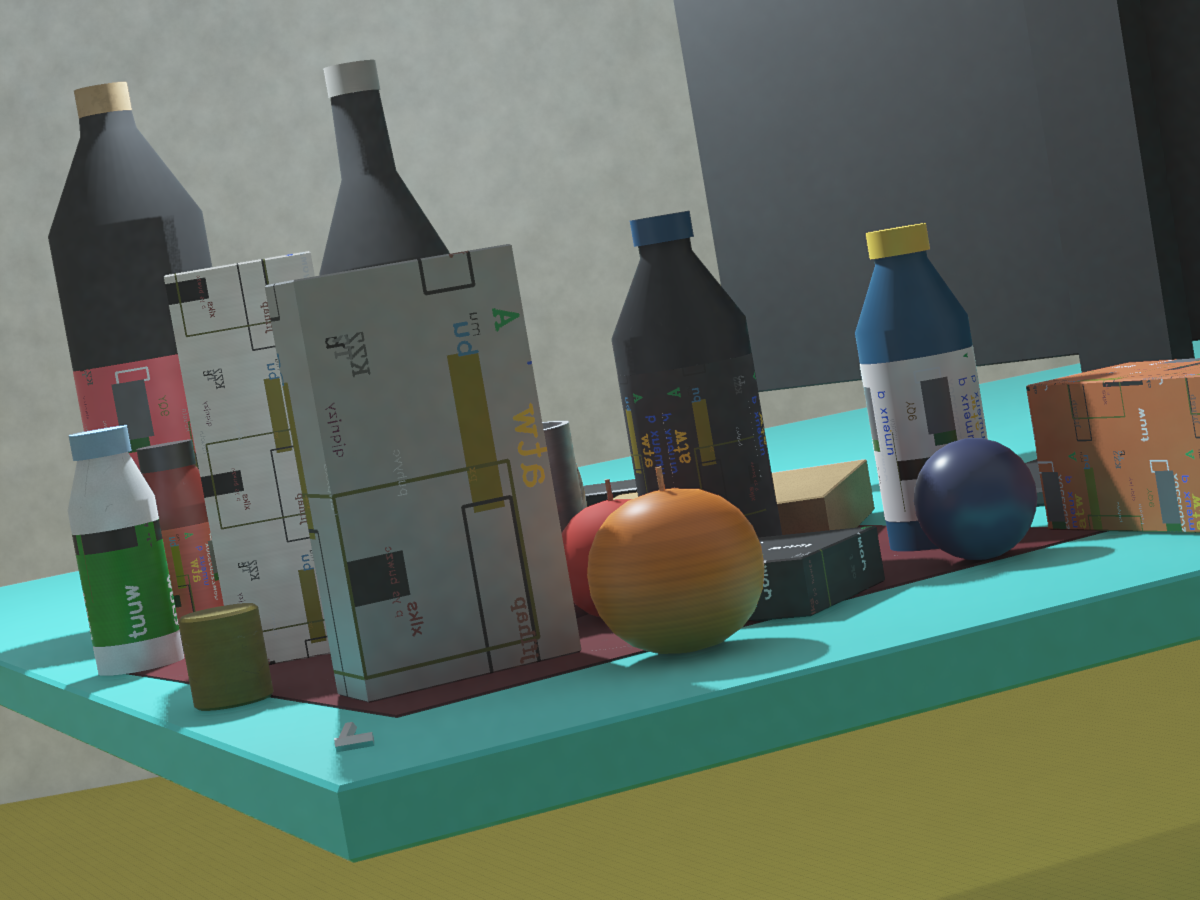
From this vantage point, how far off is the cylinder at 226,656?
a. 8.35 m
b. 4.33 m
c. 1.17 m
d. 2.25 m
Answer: c
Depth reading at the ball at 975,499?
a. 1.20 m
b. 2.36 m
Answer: a
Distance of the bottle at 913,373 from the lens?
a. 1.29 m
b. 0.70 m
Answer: a
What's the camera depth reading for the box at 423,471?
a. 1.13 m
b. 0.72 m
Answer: a
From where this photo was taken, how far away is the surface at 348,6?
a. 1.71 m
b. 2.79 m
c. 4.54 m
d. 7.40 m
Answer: c
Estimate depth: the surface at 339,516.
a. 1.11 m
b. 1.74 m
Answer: a
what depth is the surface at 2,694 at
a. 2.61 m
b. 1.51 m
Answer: b
